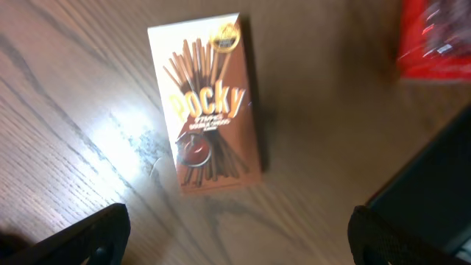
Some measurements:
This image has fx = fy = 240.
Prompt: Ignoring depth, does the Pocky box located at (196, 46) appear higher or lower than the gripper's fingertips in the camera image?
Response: Higher.

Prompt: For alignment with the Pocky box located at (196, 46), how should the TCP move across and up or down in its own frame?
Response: Left by 1.3 inches and up by 2.0 inches.

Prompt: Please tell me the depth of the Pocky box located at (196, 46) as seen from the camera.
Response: About 7.7 inches.

